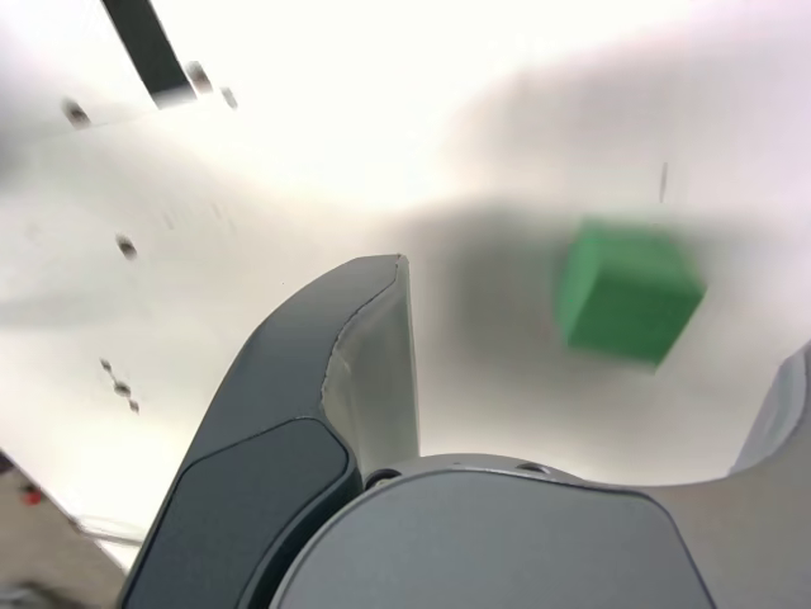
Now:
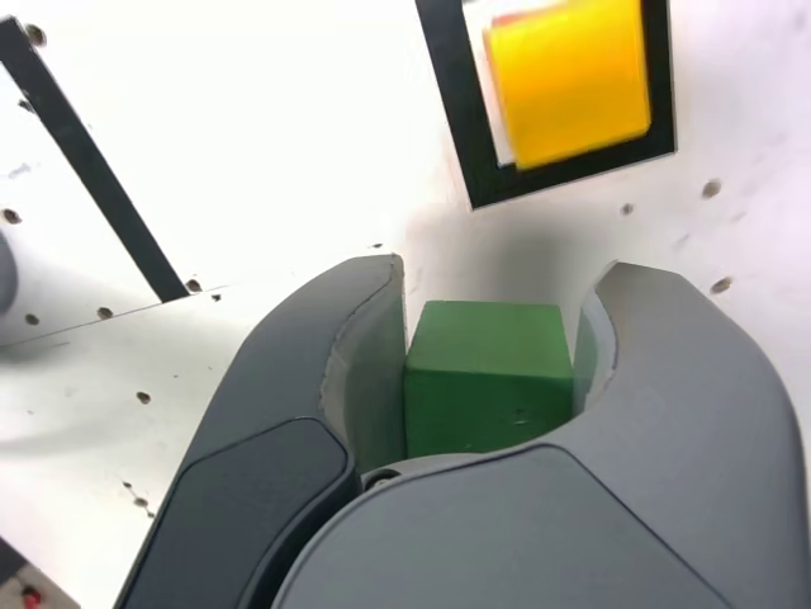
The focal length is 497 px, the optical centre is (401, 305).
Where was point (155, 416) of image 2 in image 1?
[141, 278]
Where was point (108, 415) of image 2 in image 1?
[82, 272]
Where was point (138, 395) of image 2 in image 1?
[120, 242]
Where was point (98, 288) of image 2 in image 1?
[65, 80]
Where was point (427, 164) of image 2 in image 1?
out of view
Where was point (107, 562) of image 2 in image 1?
[83, 456]
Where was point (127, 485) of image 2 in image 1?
[106, 366]
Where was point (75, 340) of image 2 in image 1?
[37, 157]
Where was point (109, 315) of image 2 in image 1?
[83, 120]
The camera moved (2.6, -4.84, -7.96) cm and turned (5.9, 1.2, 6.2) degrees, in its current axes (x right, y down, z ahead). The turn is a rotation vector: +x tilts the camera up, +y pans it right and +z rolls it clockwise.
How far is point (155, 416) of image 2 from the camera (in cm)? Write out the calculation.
Same point in image 1: (141, 278)
Lens distortion: small
With the camera's turn undone = (141, 278) rotated by (-5.9, -1.2, -6.2) degrees = (128, 358)
Shift in y = 358 - 416 = -58 px
Pixels from centre = 358 - 305 = 53 px
Depth = (focal length × move down - pixels from centre × move ahead) / shift = (497 × (-4.84) - 53 × (-7.96)) / (-58) = (-2405.48 - (-421.88)) / (-58) = -1983.6 / (-58) = 34.2 cm
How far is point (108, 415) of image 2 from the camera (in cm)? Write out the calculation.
Same point in image 1: (82, 272)
Lens distortion: small
With the camera's turn undone = (82, 272) rotated by (-5.9, -1.2, -6.2) degrees = (67, 359)
Shift in y = 359 - 415 = -56 px
Pixels from centre = 359 - 305 = 54 px
Depth = (focal length × move down - pixels from centre × move ahead) / shift = (497 × (-4.84) - 54 × (-7.96)) / (-56) = (-2405.48 - (-429.84)) / (-56) = -1975.64 / (-56) = 35.3 cm
